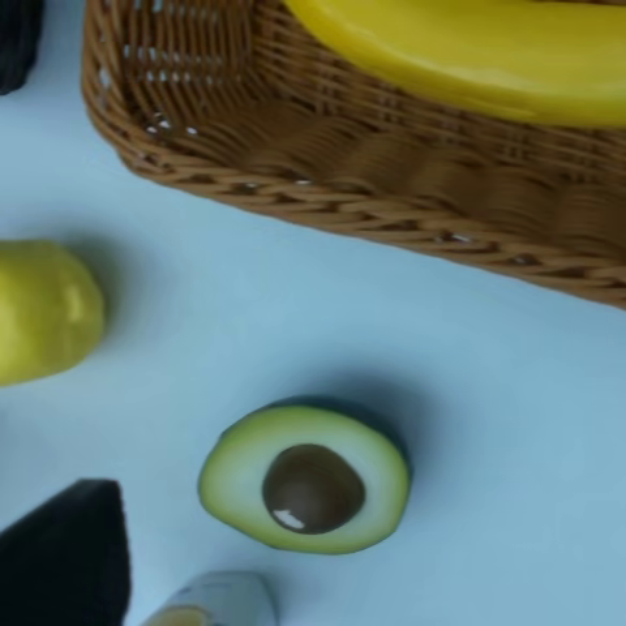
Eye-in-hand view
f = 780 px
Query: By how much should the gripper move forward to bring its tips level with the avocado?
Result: 132 millimeters
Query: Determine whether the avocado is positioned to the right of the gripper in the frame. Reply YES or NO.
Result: NO
